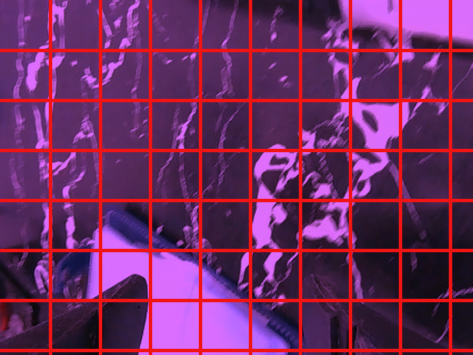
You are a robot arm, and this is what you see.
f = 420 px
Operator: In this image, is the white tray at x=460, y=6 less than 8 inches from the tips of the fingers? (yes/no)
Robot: yes
